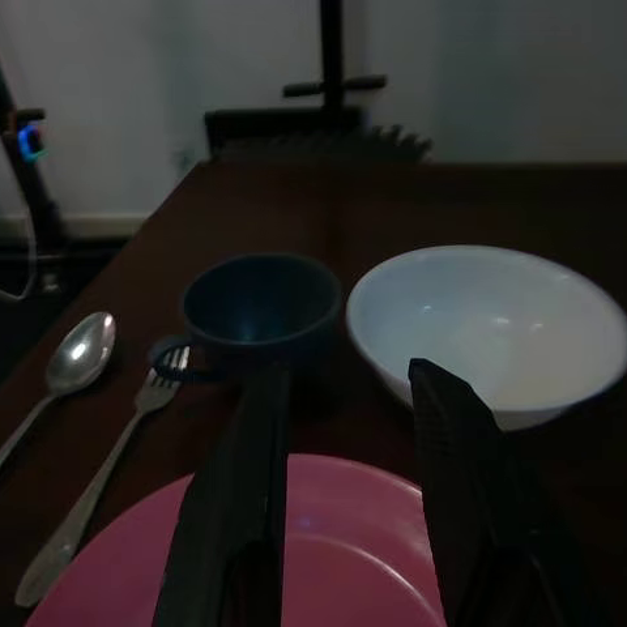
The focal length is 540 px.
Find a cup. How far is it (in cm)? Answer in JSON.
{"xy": [260, 310], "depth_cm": 37.2}
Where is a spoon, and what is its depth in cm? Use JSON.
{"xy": [77, 362], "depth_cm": 37.3}
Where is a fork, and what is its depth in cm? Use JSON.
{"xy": [55, 555], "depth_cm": 26.5}
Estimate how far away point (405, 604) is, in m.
0.232
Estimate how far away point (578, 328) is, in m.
0.340
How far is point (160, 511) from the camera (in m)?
0.270
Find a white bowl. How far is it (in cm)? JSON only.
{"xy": [511, 320], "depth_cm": 35.6}
